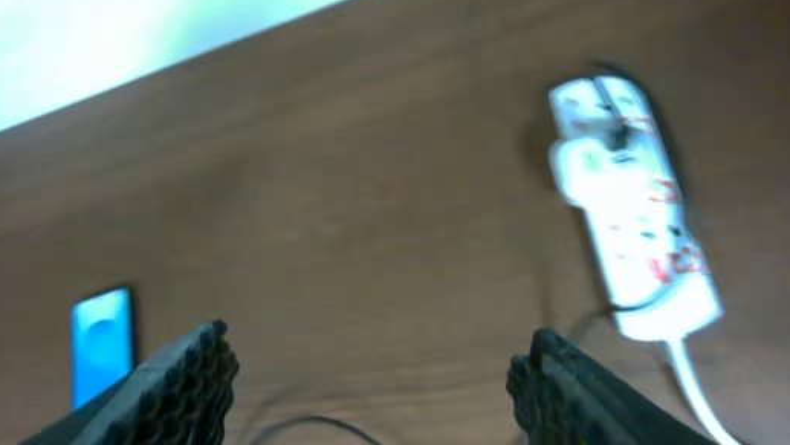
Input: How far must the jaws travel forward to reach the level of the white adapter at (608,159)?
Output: 258 millimetres along the approach axis.
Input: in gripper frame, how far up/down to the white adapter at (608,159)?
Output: Move the gripper 72 millimetres down.
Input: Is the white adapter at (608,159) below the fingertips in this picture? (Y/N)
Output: N.
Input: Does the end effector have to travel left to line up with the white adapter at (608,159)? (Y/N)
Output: N.
